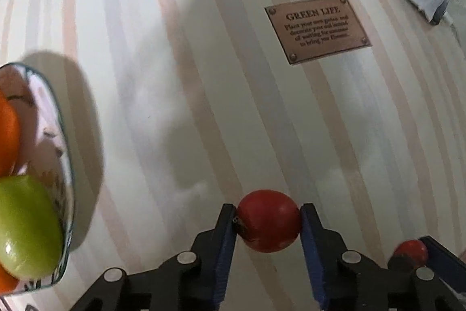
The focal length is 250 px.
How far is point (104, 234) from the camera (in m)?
0.13
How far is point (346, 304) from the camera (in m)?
0.06
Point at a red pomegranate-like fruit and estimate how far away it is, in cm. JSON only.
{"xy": [268, 222], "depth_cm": 10.8}
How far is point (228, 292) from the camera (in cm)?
14.5
